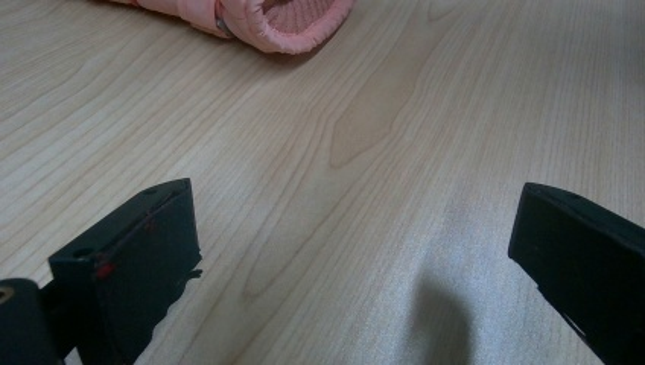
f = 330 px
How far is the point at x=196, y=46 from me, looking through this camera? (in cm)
17.1

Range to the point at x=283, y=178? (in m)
0.129

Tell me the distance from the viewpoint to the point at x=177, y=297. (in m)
0.078

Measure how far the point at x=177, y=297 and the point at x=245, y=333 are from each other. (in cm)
2.9

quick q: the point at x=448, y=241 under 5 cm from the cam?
No.

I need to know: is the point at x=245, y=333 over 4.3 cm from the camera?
Yes.

